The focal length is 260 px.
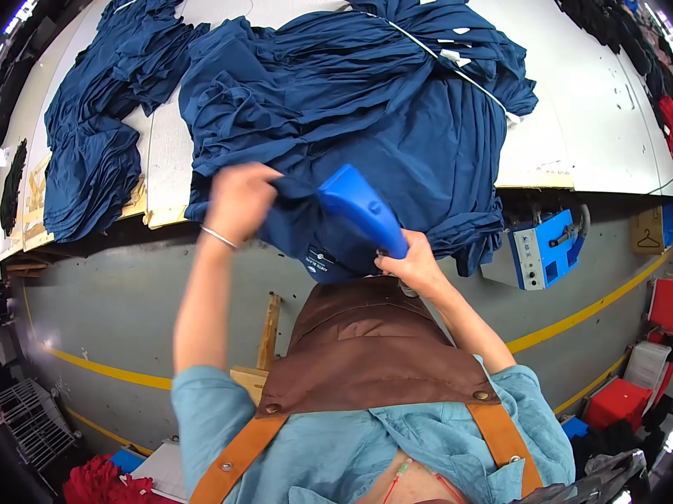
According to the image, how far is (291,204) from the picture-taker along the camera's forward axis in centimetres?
37.4

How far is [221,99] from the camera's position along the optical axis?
31.7cm

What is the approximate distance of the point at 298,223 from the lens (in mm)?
396

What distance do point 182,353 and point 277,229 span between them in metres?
0.233

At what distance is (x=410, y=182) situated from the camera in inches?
17.18

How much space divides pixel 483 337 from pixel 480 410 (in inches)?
6.64

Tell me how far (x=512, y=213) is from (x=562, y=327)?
4.098 feet

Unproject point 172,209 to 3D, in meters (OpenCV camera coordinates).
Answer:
(-0.396, -0.099, 0.529)

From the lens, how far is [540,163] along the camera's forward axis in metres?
0.515

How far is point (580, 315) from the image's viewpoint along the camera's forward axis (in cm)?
145.0

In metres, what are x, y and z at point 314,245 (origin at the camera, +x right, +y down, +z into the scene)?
(-0.036, -0.011, 0.430)

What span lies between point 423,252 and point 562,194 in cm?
99.2

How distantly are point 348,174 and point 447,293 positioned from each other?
216 millimetres

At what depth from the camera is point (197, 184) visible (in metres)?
0.346

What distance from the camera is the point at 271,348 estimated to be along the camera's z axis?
90.8 cm

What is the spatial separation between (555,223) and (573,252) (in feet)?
0.628

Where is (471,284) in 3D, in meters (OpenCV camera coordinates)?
(0.784, 0.193, 1.352)

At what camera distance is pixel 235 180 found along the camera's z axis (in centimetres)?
29.5
